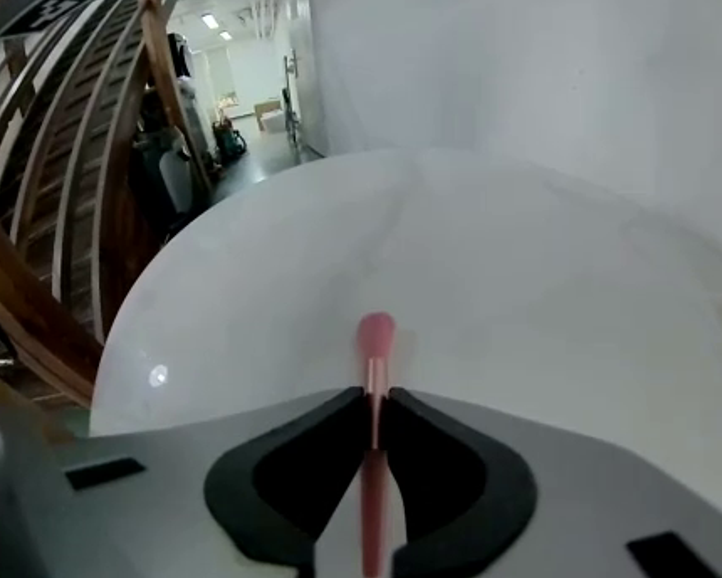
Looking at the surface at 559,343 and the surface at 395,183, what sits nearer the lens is the surface at 559,343.
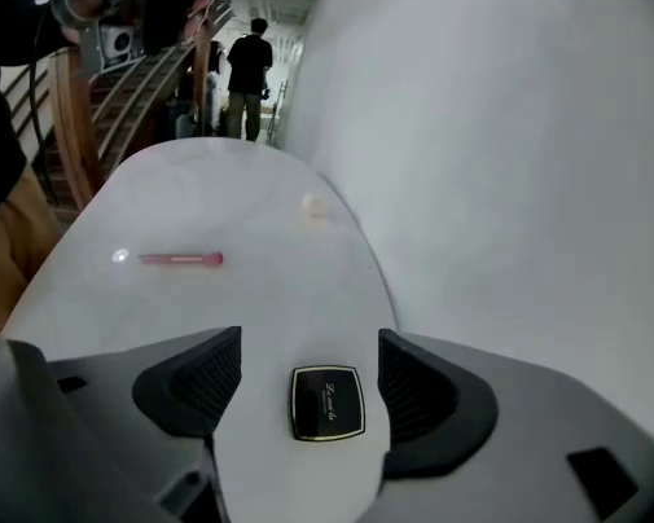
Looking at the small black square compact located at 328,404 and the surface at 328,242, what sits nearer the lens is the small black square compact located at 328,404.
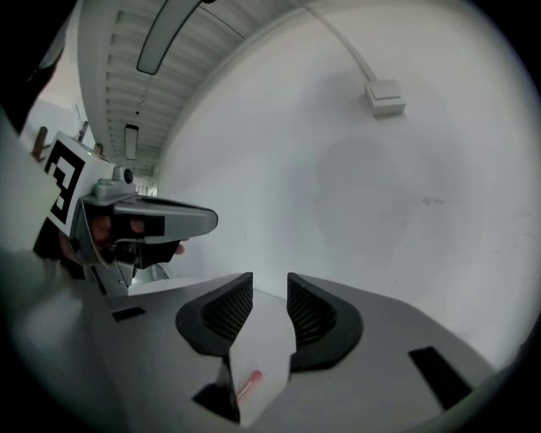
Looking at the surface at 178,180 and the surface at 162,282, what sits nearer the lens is the surface at 162,282.
